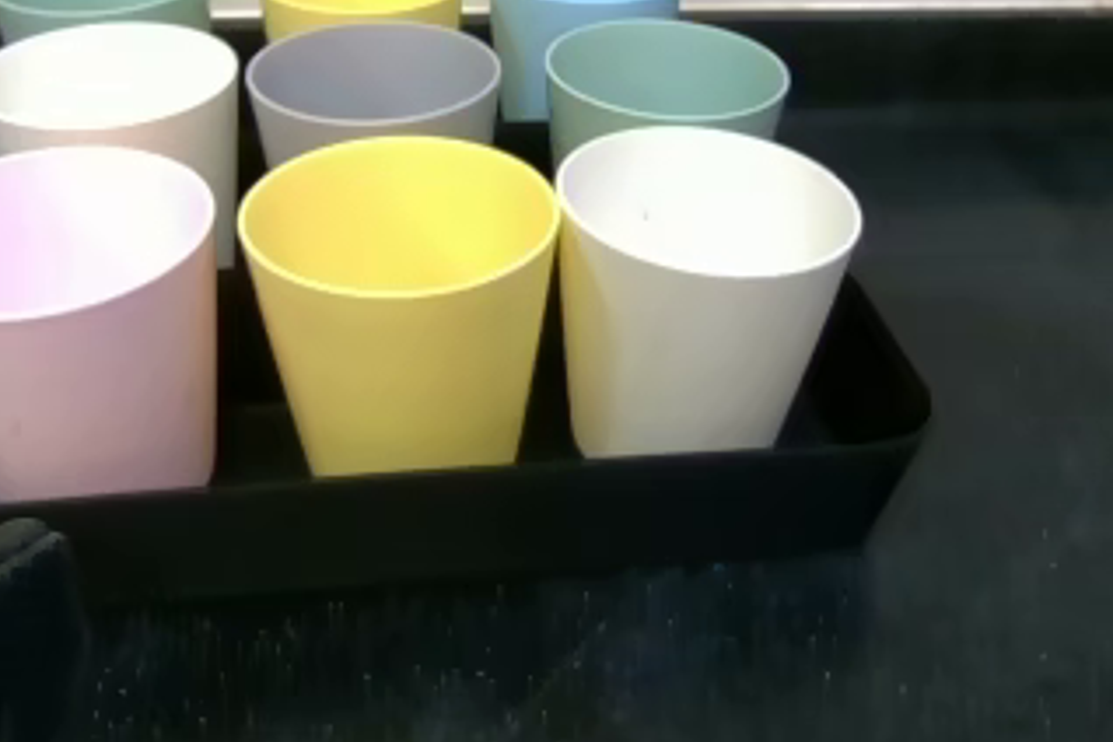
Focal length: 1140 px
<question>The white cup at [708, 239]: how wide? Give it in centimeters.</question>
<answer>Around 6.4cm across.</answer>
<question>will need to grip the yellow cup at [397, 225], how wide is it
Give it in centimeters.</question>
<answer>6.3cm, roughly.</answer>
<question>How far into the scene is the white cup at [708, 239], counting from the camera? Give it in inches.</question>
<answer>12.0in, roughly.</answer>
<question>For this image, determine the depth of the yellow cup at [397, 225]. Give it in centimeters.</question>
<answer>It's roughly 30.1cm from the lens.</answer>
